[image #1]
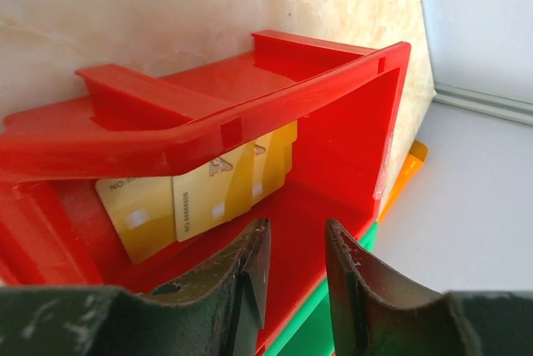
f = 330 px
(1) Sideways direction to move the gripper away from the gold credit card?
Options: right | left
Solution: right
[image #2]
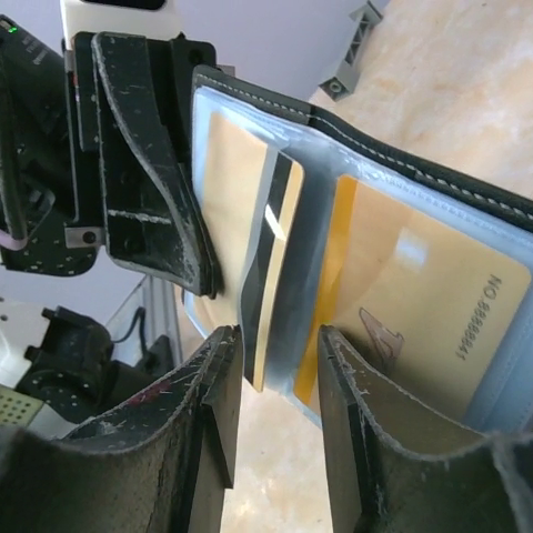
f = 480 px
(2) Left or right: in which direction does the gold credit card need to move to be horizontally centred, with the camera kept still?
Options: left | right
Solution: left
